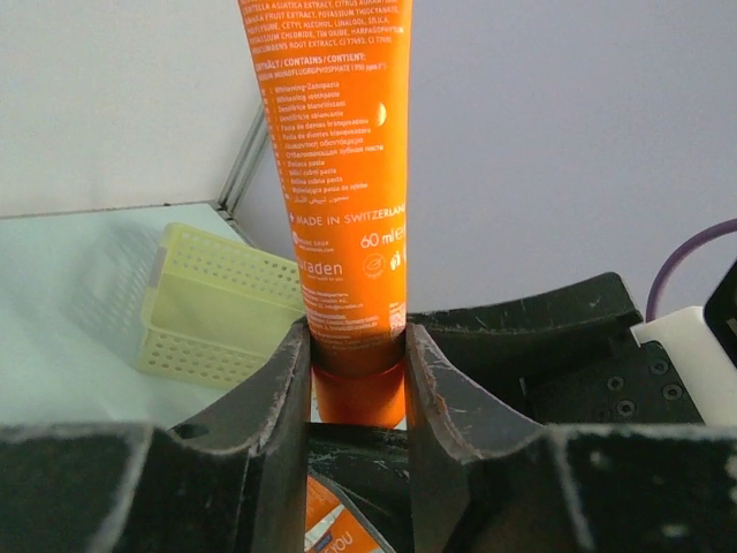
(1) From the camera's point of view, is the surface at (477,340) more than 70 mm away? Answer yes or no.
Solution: Yes.
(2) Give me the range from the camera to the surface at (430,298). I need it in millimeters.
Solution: 804 mm.
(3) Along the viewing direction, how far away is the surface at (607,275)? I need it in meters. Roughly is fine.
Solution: 0.19 m.
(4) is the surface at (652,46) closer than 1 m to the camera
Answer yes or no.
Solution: Yes.
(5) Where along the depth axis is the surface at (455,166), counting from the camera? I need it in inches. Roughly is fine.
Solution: 29 in.
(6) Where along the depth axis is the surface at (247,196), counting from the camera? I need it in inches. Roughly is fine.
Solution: 38 in.
